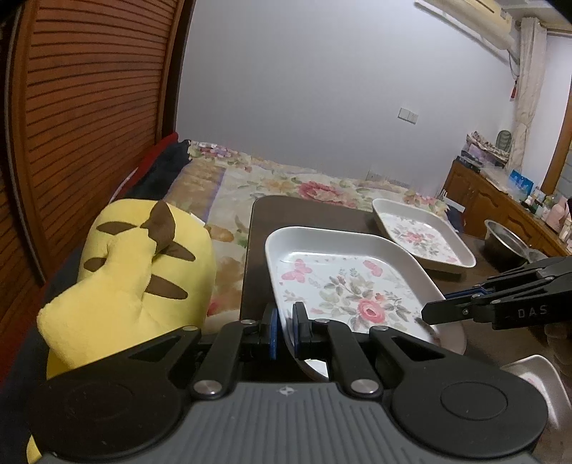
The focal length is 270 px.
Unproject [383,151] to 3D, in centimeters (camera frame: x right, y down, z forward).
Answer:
(74.9, -80.3, 197.1)

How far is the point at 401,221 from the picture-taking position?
0.391 m

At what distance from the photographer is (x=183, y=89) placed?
63.45 inches

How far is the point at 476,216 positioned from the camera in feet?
5.477

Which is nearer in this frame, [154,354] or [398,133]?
[154,354]

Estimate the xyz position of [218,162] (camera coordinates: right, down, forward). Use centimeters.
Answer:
(-30.7, -37.3, 106.7)

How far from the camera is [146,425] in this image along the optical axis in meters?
0.042

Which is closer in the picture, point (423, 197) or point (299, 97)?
point (423, 197)

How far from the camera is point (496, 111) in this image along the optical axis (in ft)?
5.409

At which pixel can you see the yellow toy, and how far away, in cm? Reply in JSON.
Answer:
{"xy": [136, 271], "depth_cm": 26.7}

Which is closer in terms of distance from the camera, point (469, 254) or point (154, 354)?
point (154, 354)

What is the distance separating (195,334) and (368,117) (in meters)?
2.109

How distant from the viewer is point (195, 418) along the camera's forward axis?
0.048 metres

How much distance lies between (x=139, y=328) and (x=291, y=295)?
16.7 centimetres

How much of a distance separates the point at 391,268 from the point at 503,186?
1.929 metres

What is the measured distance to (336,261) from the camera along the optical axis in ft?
0.769

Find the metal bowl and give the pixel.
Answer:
(505, 243)

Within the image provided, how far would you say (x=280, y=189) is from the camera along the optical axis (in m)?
1.039

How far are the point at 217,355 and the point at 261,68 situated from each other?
200.3cm
